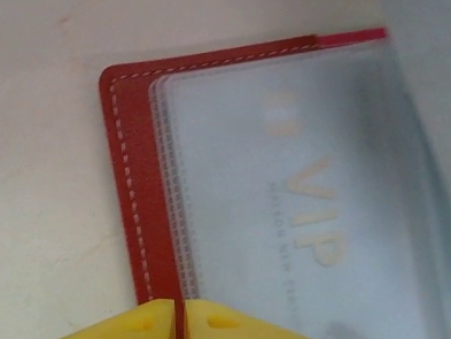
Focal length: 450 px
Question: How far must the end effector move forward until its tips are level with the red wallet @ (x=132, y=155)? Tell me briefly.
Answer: 1.4 inches from the fingertips.

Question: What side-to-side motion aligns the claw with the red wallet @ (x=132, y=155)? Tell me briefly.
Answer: From here, 0.5 inches to the left.

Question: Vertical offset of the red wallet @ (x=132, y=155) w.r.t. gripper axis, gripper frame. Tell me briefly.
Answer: Approximately 0.8 inches up.

